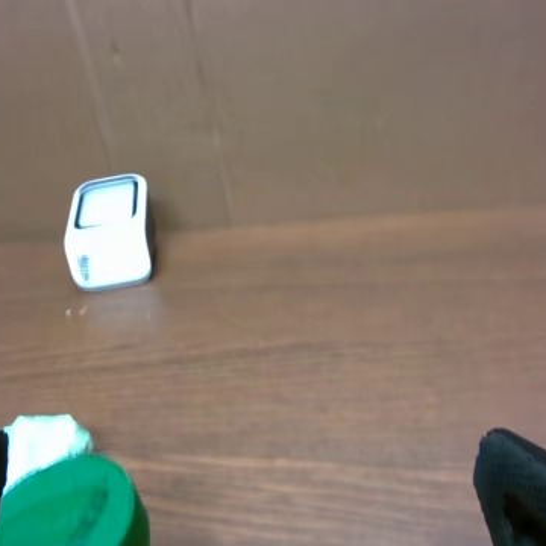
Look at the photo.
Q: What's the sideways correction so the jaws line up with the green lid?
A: From here, 0.070 meters left.
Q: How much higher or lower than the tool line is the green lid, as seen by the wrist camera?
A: I'd say 0.100 meters down.
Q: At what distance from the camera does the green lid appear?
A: 0.200 meters from the camera.
